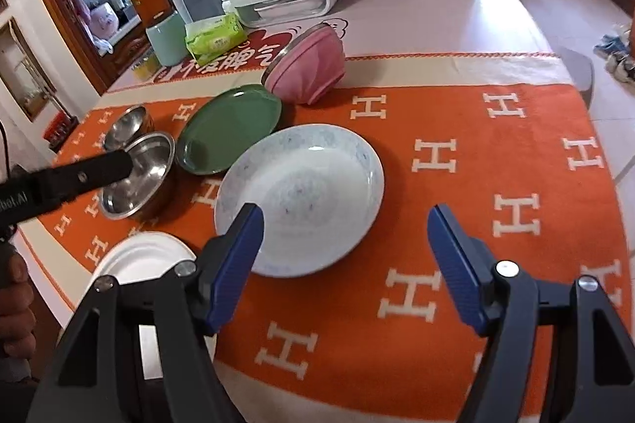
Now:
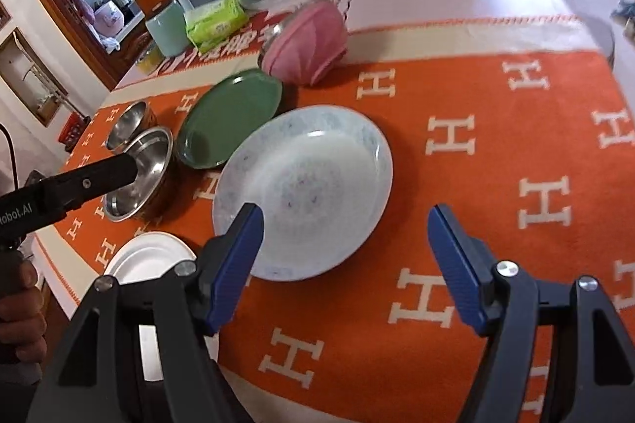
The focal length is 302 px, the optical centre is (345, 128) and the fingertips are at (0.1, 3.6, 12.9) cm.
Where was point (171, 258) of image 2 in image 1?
[169, 258]
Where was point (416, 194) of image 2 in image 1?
[403, 205]
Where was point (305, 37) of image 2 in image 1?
[308, 61]
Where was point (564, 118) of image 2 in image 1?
[537, 143]
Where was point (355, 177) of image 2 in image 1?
[348, 188]
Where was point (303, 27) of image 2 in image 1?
[307, 51]
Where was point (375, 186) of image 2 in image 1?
[367, 197]
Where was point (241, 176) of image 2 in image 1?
[241, 183]
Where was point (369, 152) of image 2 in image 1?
[362, 167]
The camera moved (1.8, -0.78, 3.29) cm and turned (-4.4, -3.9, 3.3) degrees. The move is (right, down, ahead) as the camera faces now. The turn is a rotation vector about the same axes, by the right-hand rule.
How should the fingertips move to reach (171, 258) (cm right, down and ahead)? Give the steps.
Match in image 1: (169, 258)
Lens distortion: noticeable, but triangulation still works here
With the camera's turn undone = (169, 258) rotated by (4.4, 3.9, -3.3) degrees = (207, 236)
Parallax in x = 207 - 171 = 36 px
Pixels from centre = 207 - 345 = -138 px
Depth = (focal length * move right - pixels from centre * move ahead) / parallax = (302 * 1.8 - (-138) * 3.29) / 36 = (543.6 - (-454.02)) / 36 = 997.62 / 36 = 27.7 cm
Right of the camera: about -19.7 cm
Down from the camera: about 14.7 cm
From the fingertips = (right, down, depth) - fingertips = (-19.7, 14.7, 27.7) - (0.1, 3.6, 12.9) = (-19.8, 11.1, 14.8) cm
Would closing now pinch that exact spot? no
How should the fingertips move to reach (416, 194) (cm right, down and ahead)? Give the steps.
Match in image 1: (403, 205)
Lens distortion: small
With the camera's turn undone = (403, 205) rotated by (4.4, 3.9, -3.3) degrees = (427, 178)
Parallax in y = 178 - 194 = -16 px
Pixels from centre = 178 - 128 = 50 px
Depth = (focal length * move down - pixels from centre * move ahead) / parallax = (302 * (-0.78) - 50 * 3.29) / (-16) = (-235.56 - 164.5) / (-16) = -400.06 / (-16) = 25.0 cm
Right of the camera: about 6.1 cm
Down from the camera: about 5.7 cm
From the fingertips = (right, down, depth) - fingertips = (6.1, 5.7, 25.0) - (0.1, 3.6, 12.9) = (6.0, 2.1, 12.1) cm
Would closing now pinch that exact spot? no
